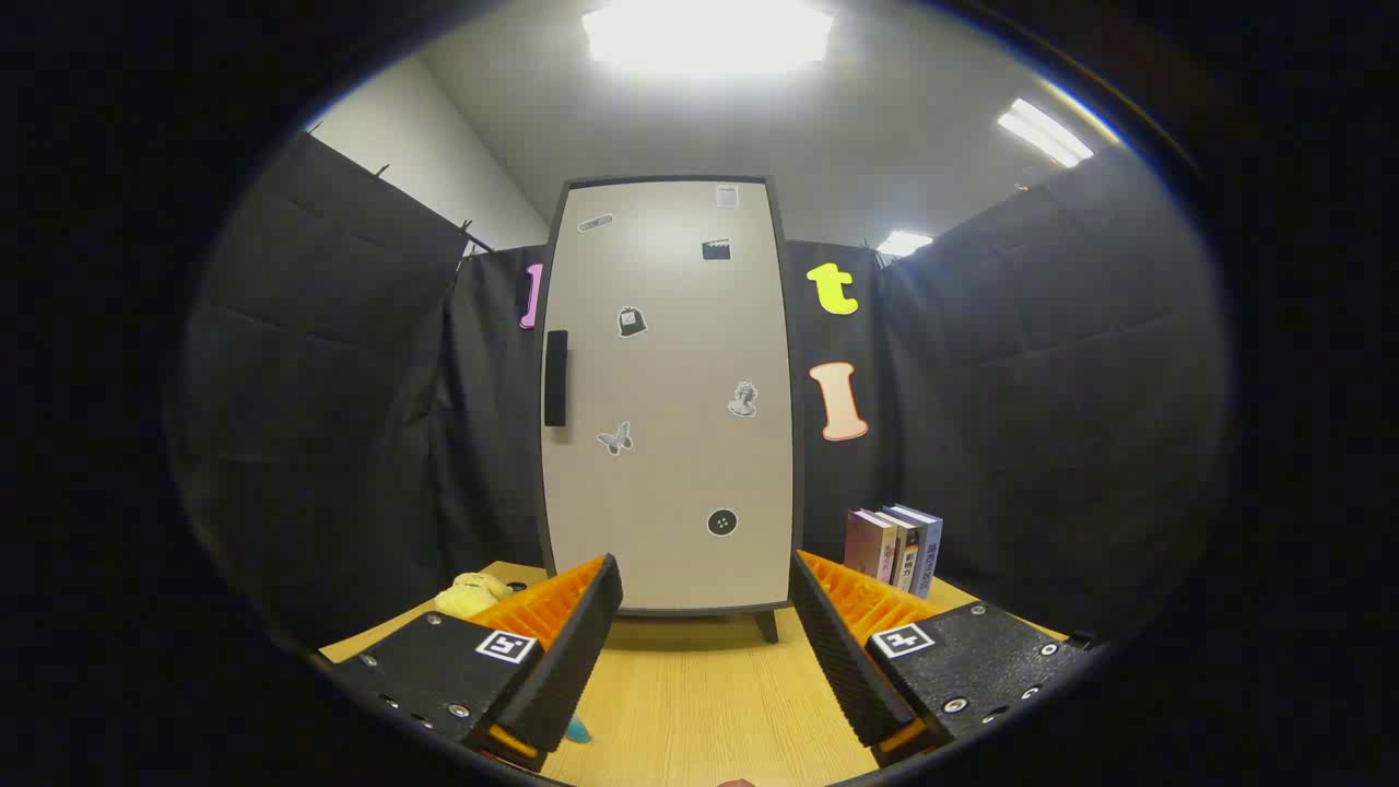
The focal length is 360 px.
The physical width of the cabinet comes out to 33.8 cm.
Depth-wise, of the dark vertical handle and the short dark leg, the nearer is the dark vertical handle.
